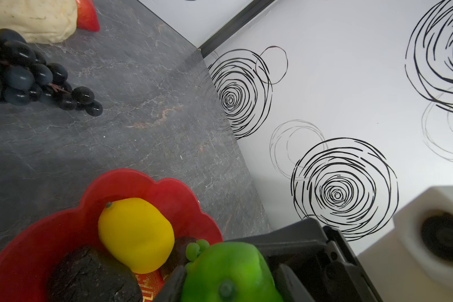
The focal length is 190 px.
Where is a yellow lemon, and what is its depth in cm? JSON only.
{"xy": [134, 228], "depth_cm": 17.7}
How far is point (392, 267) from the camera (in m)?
0.111
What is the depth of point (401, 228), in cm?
9.6
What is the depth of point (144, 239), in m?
0.181
